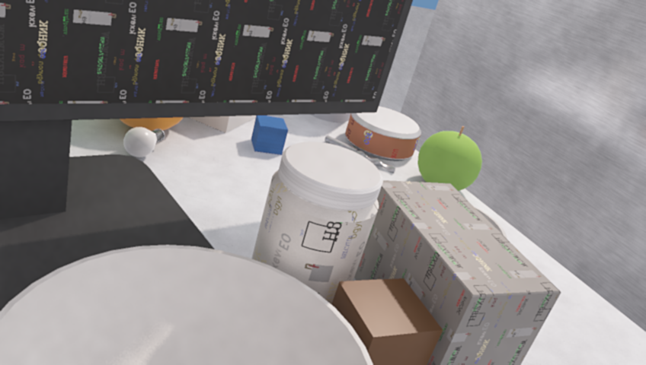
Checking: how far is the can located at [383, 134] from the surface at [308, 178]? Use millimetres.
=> 318
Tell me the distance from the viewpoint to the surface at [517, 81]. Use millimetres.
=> 934
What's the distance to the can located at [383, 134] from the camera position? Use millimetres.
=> 641
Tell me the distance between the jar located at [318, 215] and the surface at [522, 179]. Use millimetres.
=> 675
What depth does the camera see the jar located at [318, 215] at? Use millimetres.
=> 339
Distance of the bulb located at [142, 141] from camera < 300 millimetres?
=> no
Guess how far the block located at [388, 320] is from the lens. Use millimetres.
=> 331
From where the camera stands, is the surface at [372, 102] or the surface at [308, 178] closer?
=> surface at [308, 178]
